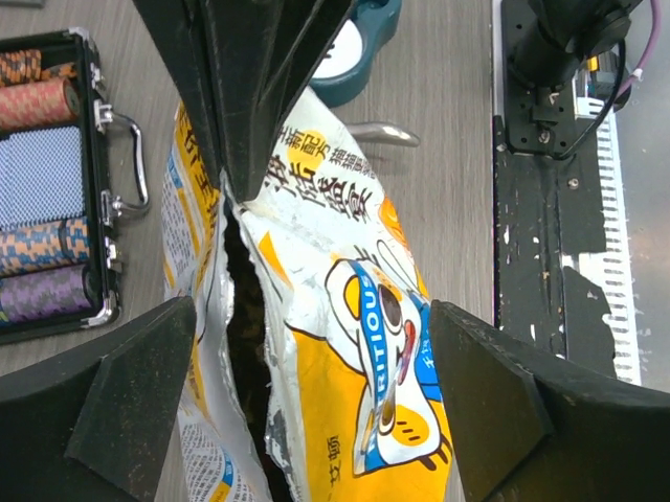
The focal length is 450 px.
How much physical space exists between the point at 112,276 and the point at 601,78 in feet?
1.760

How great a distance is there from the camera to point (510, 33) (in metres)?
0.500

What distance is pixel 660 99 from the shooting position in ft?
1.625

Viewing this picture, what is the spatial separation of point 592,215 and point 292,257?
15.46 inches

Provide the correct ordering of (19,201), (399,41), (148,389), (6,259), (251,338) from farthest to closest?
(399,41) → (19,201) → (6,259) → (251,338) → (148,389)

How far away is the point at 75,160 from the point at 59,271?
110mm

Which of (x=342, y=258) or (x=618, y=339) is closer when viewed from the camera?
(x=342, y=258)

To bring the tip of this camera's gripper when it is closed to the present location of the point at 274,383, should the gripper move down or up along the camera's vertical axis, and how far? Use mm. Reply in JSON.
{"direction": "down", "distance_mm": 24}

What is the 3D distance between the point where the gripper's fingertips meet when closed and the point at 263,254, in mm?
25

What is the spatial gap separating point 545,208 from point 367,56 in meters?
0.234

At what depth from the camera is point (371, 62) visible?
47.4 centimetres

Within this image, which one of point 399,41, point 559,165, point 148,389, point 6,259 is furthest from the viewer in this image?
point 399,41

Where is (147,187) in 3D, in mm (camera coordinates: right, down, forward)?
(-184, -62, 436)

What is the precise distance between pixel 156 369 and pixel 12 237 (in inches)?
13.64

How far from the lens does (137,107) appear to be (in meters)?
0.460

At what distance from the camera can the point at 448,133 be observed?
47.2 cm

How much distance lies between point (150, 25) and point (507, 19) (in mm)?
505

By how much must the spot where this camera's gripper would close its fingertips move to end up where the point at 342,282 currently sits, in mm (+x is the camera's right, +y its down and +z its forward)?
(12, -5, 41)

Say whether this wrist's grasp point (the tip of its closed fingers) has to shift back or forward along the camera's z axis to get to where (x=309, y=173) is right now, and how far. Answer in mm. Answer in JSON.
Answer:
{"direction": "forward", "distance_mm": 72}

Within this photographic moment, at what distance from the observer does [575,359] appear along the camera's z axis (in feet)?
1.355

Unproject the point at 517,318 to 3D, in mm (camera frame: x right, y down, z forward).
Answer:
(169, 62, 423)

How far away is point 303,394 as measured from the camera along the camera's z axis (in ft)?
0.497

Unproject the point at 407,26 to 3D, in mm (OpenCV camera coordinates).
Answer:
(81, -250, 505)

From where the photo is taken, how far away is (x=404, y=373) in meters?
0.226

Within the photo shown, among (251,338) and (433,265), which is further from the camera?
(433,265)

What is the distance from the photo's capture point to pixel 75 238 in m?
0.372

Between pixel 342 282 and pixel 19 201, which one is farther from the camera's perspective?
pixel 19 201
